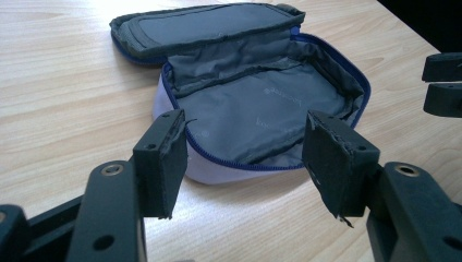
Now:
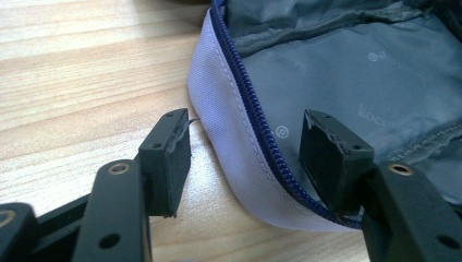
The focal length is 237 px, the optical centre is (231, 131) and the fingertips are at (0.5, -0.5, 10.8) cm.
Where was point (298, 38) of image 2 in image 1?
[218, 83]
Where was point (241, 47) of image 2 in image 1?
[183, 91]
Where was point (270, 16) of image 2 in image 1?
[200, 73]
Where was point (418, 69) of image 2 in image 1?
[297, 96]
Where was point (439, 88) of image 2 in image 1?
[310, 106]
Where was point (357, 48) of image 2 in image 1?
[257, 86]
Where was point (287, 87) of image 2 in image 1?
[210, 111]
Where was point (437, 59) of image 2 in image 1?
[309, 89]
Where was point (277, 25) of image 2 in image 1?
[206, 77]
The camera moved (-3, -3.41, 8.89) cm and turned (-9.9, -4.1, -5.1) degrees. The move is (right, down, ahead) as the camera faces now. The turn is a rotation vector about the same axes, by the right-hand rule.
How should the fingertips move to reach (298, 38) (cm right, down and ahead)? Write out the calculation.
In image 1: (218, 83)
Lens distortion: small
Without the rotation = (218, 83) rotated by (9.9, 4.1, 5.1) degrees = (241, 38)
Parallax in x = 241 - 298 = -57 px
Pixels from centre = 241 - 231 = 10 px
Depth = (focal length * move right - pixels from centre * move ahead) / parallax = (237 * (-3) - 10 * 8.89) / (-57) = (-711 - 88.9) / (-57) = -799.9 / (-57) = 14.0 cm
Right of the camera = (x - centre x) * depth / focal length = (298 - 231) * 14.0 / 237 = 4.0 cm
Down from the camera = (y - centre y) * depth / focal length = (38 - 131) * 14.0 / 237 = -5.5 cm
Offset = (right, down, depth) - fingertips = (4.0, -5.5, 14.0) - (0.5, -0.5, 10.8) = (3.5, -5.0, 3.2) cm
Would the fingertips close on that exact spot? no
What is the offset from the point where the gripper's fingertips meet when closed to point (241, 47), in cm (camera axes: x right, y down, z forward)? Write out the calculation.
In image 1: (183, 91)
Lens distortion: small
Without the rotation = (183, 91) rotated by (9.9, 4.1, 5.1) degrees = (204, 44)
Parallax in x = 204 - 241 = -37 px
Pixels from centre = 204 - 231 = -27 px
Depth = (focal length * move right - pixels from centre * move ahead) / parallax = (237 * (-3) - (-27) * 8.89) / (-37) = (-711 - (-240.03)) / (-37) = -470.97 / (-37) = 12.7 cm
Right of the camera = (x - centre x) * depth / focal length = (241 - 231) * 12.7 / 237 = 0.5 cm
Down from the camera = (y - centre y) * depth / focal length = (47 - 131) * 12.7 / 237 = -4.5 cm
Offset = (right, down, depth) - fingertips = (0.5, -4.5, 12.7) - (0.5, -0.5, 10.8) = (0.0, -4.0, 1.9) cm
Would the fingertips close on that exact spot? no
